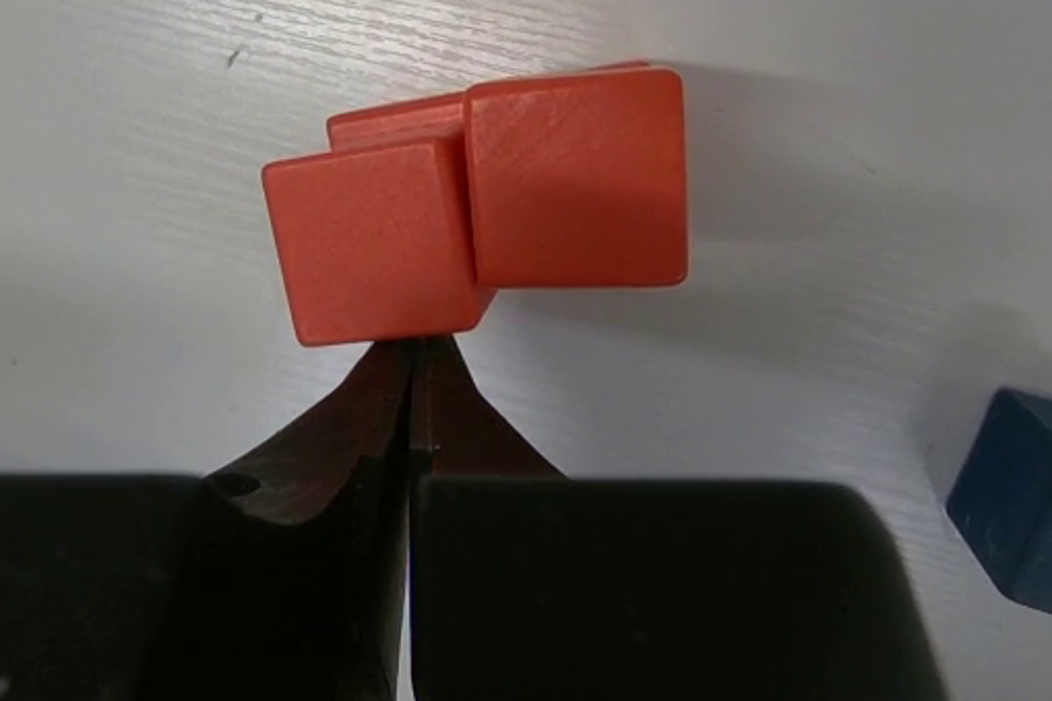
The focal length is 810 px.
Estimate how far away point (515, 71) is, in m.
0.169
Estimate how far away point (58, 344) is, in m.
0.209
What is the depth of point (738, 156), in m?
0.163
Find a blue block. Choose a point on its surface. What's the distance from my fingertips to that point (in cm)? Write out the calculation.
Where the fingertips would meet: at (418, 340), depth ≈ 14.9 cm
Blue block: at (1030, 497), depth ≈ 14.2 cm
Ahead = object depth - fingertip depth = 14.2 - 14.9 = -0.7 cm
Right of the fingertips ≈ 10.9 cm
Down from the fingertips ≈ 2.7 cm
Straight-line distance = √(ahead² + right² + down²) = √((-0.7)² + 10.9² + 2.7²) = 11.3 cm
